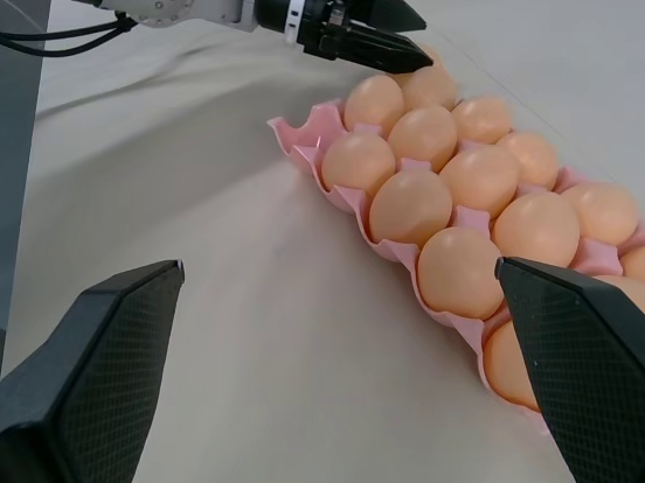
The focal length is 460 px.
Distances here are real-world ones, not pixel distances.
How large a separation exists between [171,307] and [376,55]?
279 millimetres

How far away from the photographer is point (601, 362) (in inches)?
2.68

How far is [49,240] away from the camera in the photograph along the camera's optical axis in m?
0.26

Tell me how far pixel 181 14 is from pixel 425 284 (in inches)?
10.20

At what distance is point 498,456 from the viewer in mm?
194

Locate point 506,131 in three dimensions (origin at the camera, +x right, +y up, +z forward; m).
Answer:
(0.115, 0.069, 0.288)

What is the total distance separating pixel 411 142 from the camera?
0.889 feet

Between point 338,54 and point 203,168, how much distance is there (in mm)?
125

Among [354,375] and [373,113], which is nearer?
[354,375]

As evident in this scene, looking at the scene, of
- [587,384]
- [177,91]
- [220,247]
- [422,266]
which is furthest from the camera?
[177,91]

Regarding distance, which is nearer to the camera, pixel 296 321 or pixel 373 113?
pixel 296 321

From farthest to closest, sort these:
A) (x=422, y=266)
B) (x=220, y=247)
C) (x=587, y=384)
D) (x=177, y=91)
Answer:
(x=177, y=91)
(x=220, y=247)
(x=422, y=266)
(x=587, y=384)

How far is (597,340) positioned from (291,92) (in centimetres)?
34.8

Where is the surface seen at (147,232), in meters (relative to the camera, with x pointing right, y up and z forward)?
(-0.102, 0.005, 0.269)

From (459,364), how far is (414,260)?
0.06 meters

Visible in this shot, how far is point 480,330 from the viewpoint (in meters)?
0.20

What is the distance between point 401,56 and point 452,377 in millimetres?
222

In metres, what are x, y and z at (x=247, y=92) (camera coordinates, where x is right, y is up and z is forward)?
(-0.062, 0.122, 0.378)

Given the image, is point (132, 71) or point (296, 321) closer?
point (296, 321)

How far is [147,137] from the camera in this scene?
332 millimetres

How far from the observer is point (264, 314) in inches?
9.26

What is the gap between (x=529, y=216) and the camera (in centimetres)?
22.1

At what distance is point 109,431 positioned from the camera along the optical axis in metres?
0.07
